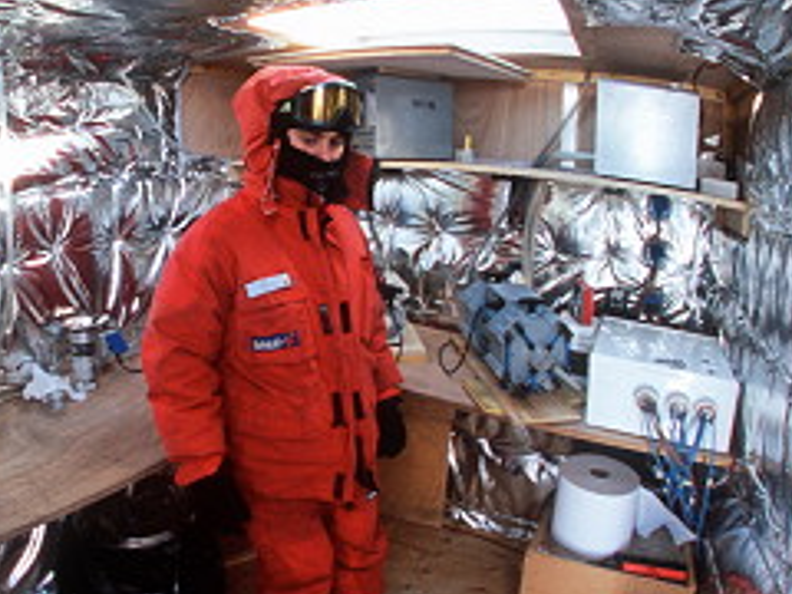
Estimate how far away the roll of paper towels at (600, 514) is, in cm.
218.6
